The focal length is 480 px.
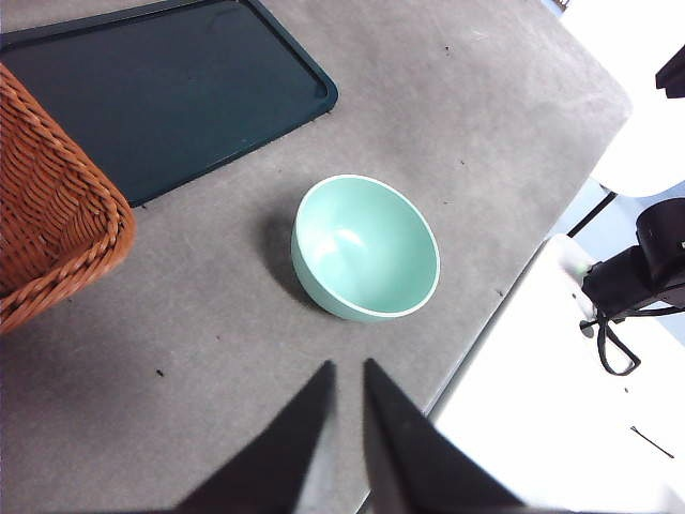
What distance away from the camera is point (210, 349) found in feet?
1.08

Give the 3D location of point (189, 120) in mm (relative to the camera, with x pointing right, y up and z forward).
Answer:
(-133, 114, 404)

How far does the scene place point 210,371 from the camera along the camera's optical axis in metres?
0.32

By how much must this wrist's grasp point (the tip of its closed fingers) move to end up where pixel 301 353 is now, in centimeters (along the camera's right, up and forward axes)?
(-3.7, -4.1, 23.4)

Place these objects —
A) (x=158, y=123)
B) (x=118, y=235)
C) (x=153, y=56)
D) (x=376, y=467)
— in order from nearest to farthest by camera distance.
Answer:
1. (x=376, y=467)
2. (x=118, y=235)
3. (x=158, y=123)
4. (x=153, y=56)

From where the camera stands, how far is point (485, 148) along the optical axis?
0.59m

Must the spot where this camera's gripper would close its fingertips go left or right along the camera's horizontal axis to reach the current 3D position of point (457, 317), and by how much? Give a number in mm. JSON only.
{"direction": "right", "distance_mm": 96}

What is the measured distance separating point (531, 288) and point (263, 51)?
362 mm

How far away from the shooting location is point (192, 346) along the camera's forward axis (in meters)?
0.32

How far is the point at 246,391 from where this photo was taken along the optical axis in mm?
326

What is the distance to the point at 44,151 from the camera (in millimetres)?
282

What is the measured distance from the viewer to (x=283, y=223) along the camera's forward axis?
40.5 cm

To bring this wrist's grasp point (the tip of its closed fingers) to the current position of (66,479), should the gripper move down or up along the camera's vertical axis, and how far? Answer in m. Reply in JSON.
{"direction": "down", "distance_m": 0.089}

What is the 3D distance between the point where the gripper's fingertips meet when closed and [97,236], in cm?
21.2

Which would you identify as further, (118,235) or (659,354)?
(659,354)

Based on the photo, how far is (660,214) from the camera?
46.9 cm

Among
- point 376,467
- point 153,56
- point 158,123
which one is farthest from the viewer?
point 153,56

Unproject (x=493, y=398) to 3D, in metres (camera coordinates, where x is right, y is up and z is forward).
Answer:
(0.123, -0.121, 0.417)

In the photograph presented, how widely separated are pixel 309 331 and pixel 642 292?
334 mm

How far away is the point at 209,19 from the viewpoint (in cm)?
47.0

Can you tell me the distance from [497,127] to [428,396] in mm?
383

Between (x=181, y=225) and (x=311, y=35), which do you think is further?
(x=311, y=35)

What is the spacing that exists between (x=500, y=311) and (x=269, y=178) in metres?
0.25

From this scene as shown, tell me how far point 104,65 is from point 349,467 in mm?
361

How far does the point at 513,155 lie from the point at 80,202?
1.625 ft

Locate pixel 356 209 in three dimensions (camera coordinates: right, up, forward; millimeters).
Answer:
(5, 41, 411)
